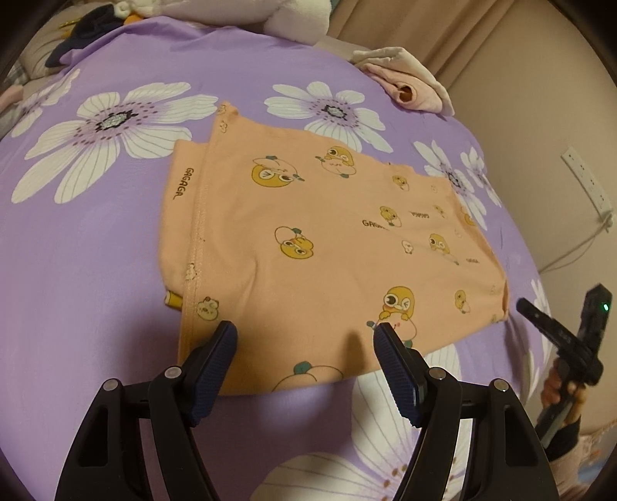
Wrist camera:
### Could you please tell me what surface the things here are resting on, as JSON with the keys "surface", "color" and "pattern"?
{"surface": "bed or similar soft surface covered with a cloth", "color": "purple", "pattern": "large white flowers"}

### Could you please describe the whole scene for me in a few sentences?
A folded peach fabric item with cartoon prints is spread on a purple cover decorated with large white flowers. Two black gripper fingers reach in from the bottom, and a hand holds another black device at the right. More fabric and soft items sit at the far edge, near a beige curtain and a pale wall with a power strip.

### The point located at [408, 86] or the peach printed garment located at [319, 246], farther from camera?
The point located at [408, 86].

### what's the real distance the peach printed garment located at [319, 246] to the spot at pixel [311, 400]
In centimetres, please.
9.4cm.

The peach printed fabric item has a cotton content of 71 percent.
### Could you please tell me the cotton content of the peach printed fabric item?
71 percent cotton

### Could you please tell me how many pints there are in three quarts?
There are six pints in three quarts.

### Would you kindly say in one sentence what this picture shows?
A peach cloth item printed with yellow cartoon characters lies folded on a purple floral cover, with black gripper fingers in the foreground.

